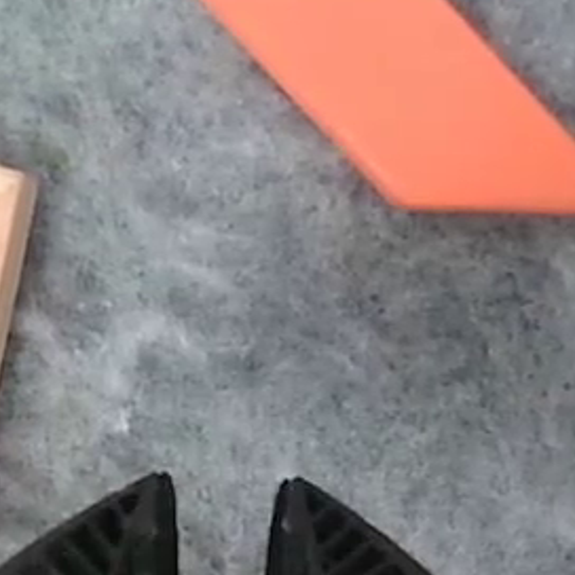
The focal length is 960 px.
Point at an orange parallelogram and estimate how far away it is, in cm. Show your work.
Pixel: (409, 87)
Endpoints: (343, 153), (475, 29)
Apparent size = √((475 - 343)² + (153 - 29)²) = 181 px
Actual size ≈ 2.6 cm
Depth = focal length · actual size / apparent size = 960 · 2.6 / 181 = 13.8 cm
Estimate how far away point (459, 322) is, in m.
0.153
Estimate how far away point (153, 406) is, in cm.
15.7
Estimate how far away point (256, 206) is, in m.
0.154
